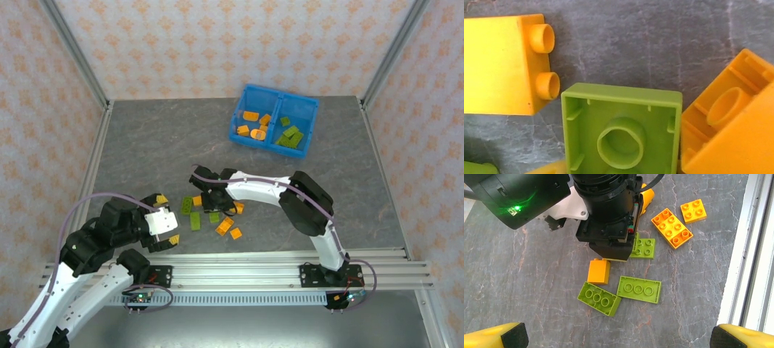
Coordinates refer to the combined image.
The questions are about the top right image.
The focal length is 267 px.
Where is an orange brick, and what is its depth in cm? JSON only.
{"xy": [479, 64], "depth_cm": 8.3}
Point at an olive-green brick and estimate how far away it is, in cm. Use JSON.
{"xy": [621, 158], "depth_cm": 8.1}
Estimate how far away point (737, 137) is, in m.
0.061
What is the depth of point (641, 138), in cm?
7.7
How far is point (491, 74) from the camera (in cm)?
8.3
